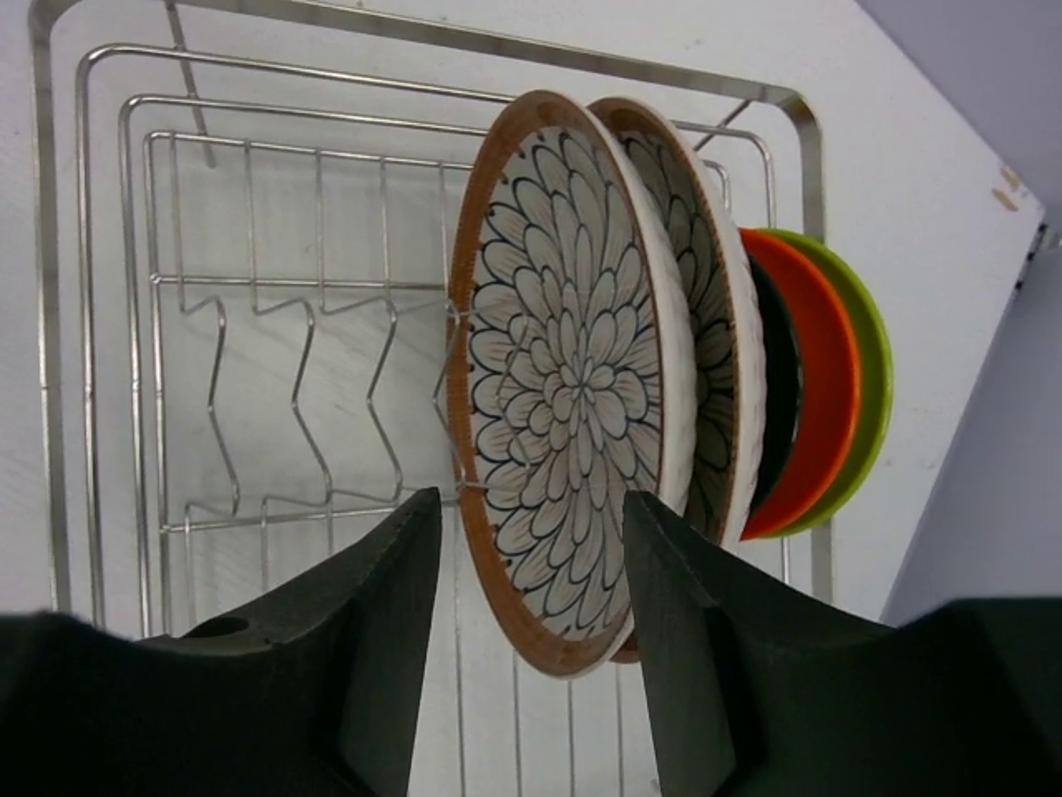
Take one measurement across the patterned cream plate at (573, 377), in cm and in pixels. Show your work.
True size ≈ 18.2 cm
Opposite edges: (572, 102), (572, 674)
Apparent size = 674 - 102 = 572 px
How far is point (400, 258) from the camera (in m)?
0.338
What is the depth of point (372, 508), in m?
0.331
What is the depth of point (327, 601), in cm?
8.4
